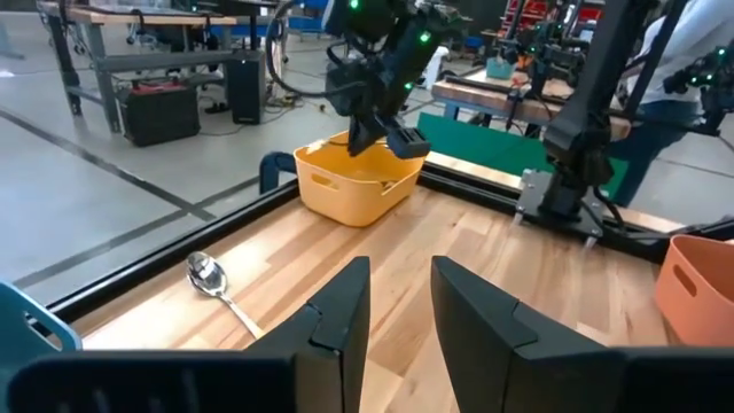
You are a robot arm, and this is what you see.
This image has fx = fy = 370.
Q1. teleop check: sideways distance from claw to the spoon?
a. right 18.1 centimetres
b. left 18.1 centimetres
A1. b.

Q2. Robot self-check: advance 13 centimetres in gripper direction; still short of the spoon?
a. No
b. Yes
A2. b.

